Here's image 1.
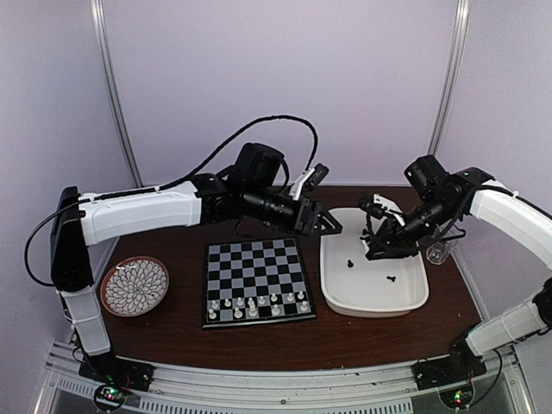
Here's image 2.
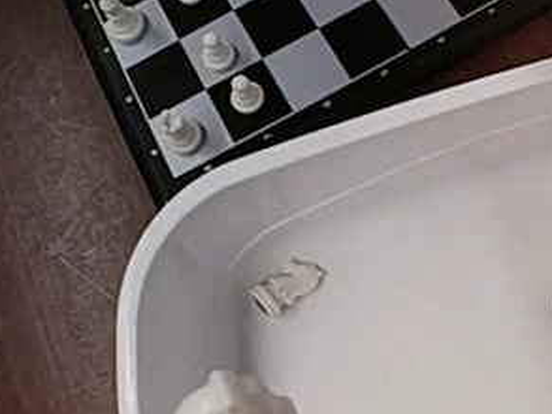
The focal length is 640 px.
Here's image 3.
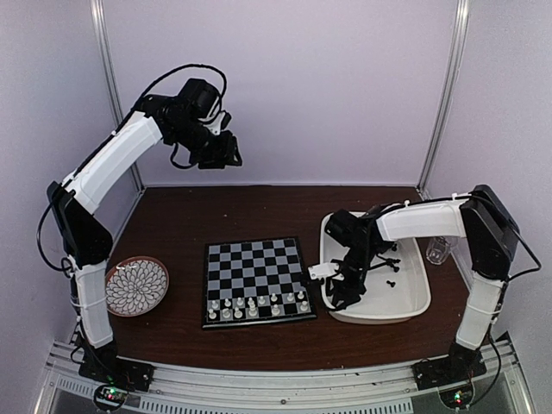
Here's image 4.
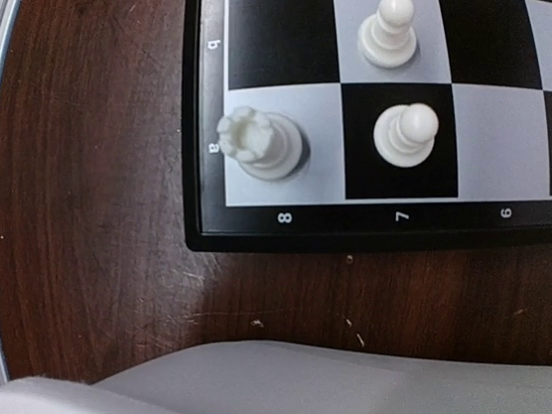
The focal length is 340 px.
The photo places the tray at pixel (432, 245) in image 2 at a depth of 0.29m.
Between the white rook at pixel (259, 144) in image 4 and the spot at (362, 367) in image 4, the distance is 0.07m.
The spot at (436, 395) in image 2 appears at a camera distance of 0.28m.
